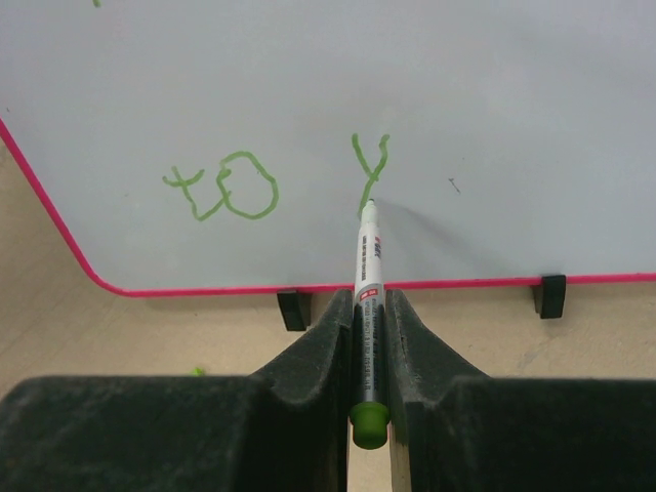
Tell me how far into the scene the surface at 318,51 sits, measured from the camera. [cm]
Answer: Estimated at 20.0 centimetres.
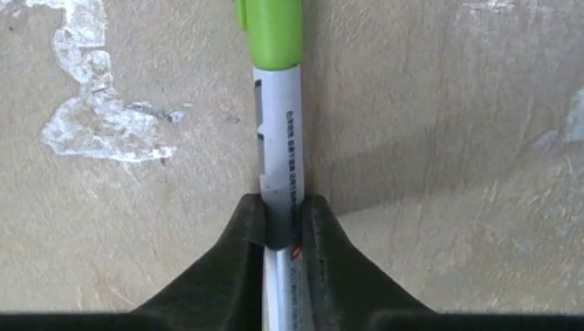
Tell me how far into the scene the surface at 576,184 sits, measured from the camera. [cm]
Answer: Estimated at 14.2 centimetres.
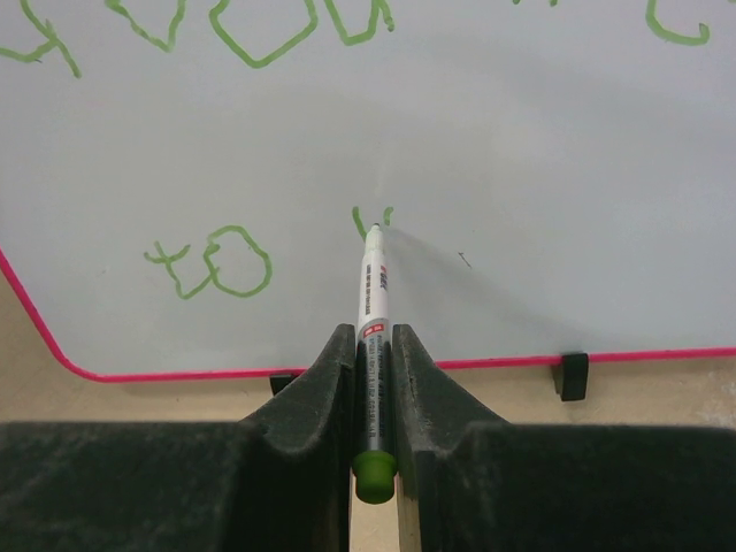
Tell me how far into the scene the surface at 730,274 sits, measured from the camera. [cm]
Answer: Estimated at 23.2 centimetres.
